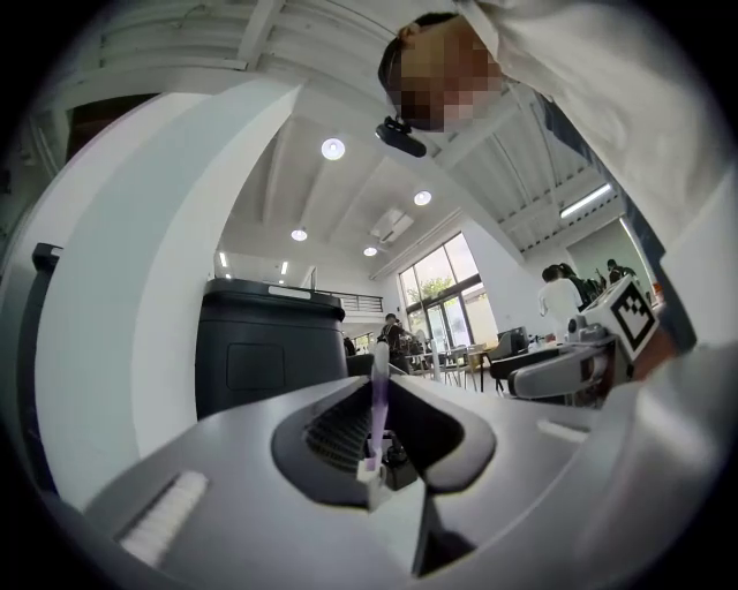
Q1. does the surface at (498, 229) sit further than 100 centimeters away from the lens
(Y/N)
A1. Y

